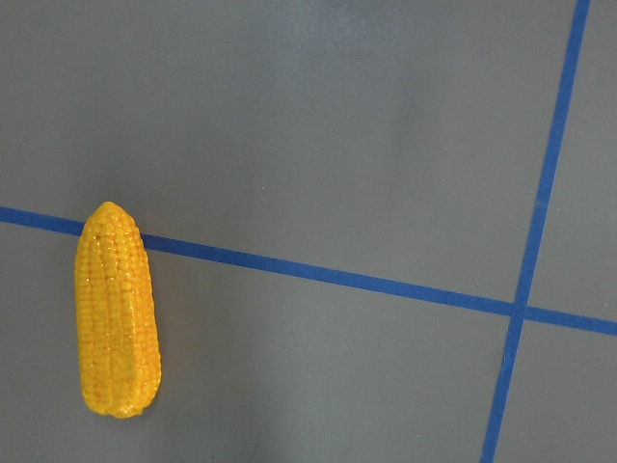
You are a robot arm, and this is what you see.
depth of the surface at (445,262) 31.7 centimetres.
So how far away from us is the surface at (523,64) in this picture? 31.3 centimetres.
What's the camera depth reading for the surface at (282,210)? 31.0 centimetres.
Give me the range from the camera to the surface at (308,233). 31.2 centimetres.
